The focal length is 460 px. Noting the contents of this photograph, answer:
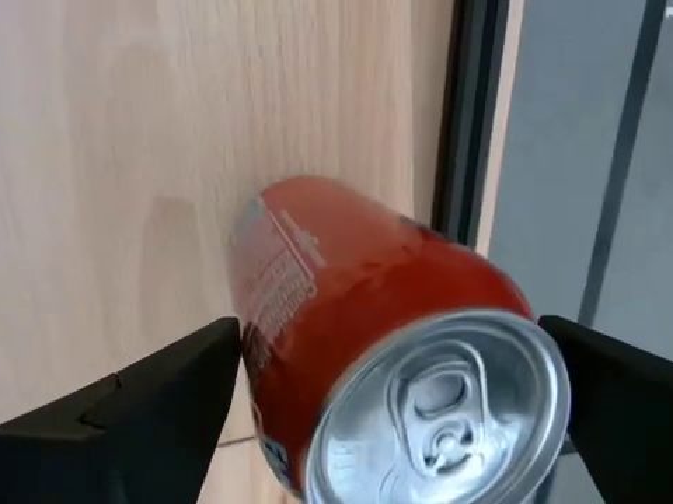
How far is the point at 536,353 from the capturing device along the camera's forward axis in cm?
8.4

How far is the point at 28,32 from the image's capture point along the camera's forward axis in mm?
148

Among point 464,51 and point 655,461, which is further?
point 464,51

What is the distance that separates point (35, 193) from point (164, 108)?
5.4 cm

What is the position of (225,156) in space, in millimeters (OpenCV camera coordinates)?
(-43, -37, 176)

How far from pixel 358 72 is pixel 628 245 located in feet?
4.546

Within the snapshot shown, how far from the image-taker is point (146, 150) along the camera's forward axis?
0.168m

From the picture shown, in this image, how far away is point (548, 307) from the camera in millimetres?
1261

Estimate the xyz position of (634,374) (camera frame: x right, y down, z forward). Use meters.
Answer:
(0.050, 0.020, 0.073)

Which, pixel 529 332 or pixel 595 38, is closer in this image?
pixel 529 332

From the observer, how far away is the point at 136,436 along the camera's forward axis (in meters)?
0.065

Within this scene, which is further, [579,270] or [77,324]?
[579,270]

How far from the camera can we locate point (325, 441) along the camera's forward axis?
3.06 inches

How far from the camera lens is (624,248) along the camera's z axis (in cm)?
127.4

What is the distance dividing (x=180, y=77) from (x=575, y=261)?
51.30 inches

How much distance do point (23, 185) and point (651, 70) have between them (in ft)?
4.582

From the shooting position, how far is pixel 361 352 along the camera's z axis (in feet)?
0.251

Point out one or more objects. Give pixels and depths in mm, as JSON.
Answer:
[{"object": "red can", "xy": [355, 349], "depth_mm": 77}]
